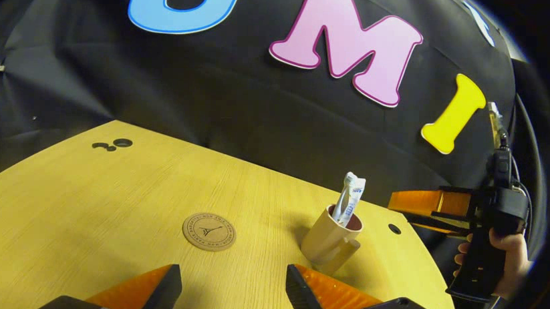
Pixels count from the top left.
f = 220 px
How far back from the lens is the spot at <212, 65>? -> I'd say 45.6 cm.
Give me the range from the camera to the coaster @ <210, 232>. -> Estimated at 29.8 cm.
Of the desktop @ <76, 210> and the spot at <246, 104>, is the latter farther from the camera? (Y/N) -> Y.
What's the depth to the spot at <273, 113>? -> Maybe 53.0 cm.
